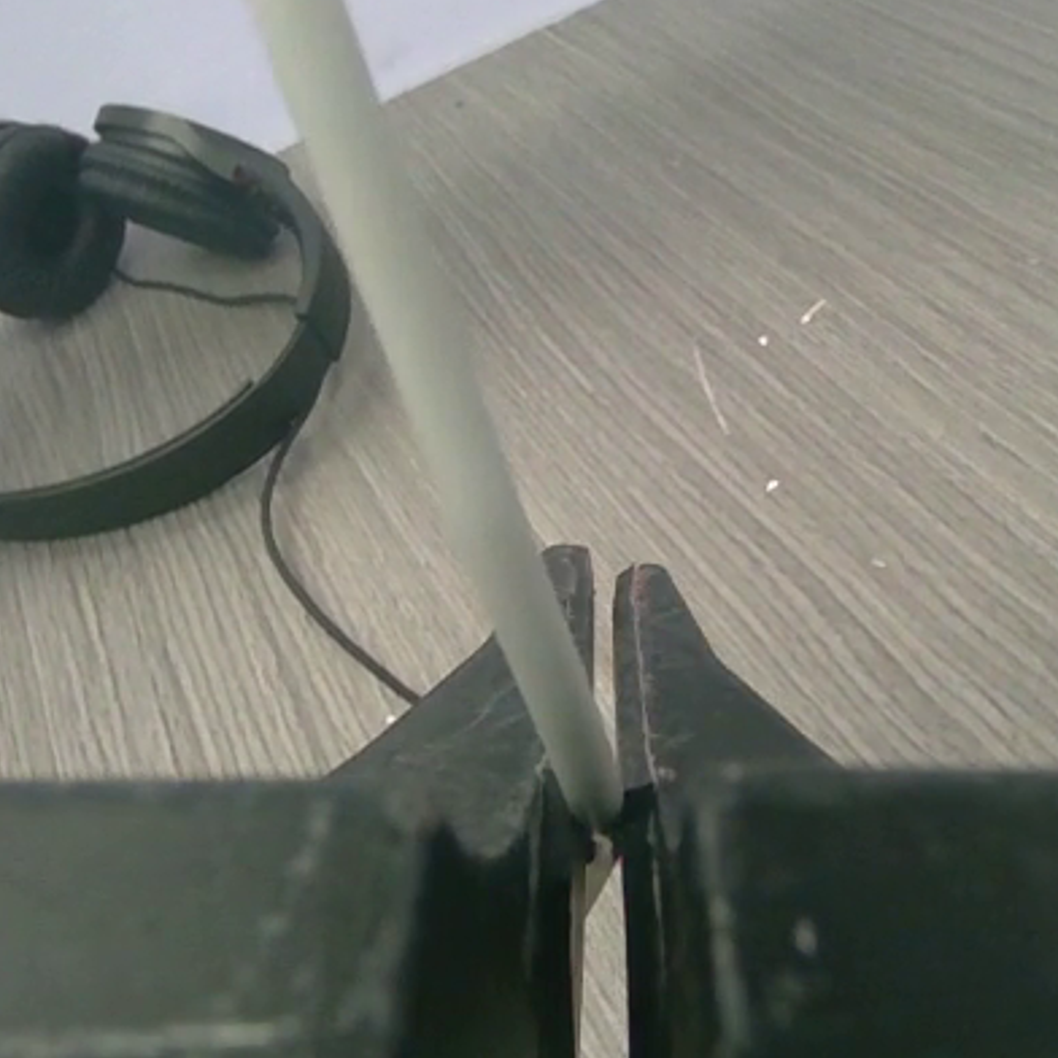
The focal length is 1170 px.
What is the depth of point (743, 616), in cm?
26.8
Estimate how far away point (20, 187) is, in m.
0.39
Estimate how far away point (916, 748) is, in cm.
23.5
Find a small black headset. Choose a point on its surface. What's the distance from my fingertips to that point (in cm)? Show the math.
Where the fingertips would meet: pixel (602, 588), depth ≈ 14.9 cm
Small black headset: pixel (31, 190), depth ≈ 39.3 cm
Ahead = object depth - fingertip depth = 39.3 - 14.9 = 24.4 cm
Right of the fingertips ≈ -19.8 cm
Down from the fingertips ≈ -10.5 cm
Total distance = √(ahead² + right² + down²) = √(24.4² + (-19.8)² + (-10.5)²) = 33.1 cm
